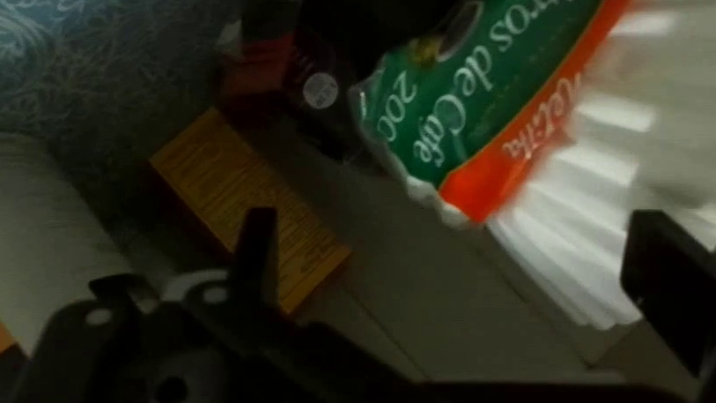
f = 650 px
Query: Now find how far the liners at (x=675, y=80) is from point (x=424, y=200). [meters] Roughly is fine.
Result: ~0.08m
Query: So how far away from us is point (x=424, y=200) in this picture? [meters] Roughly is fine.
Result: Point (x=424, y=200) sits about 0.21m away.
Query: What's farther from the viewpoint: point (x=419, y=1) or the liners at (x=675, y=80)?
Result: Probably point (x=419, y=1).
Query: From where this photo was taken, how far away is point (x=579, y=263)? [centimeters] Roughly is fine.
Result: Roughly 18cm from the viewpoint.
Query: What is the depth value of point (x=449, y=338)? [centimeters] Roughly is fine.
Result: Approximately 39cm.
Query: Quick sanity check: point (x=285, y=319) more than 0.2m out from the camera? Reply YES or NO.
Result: NO
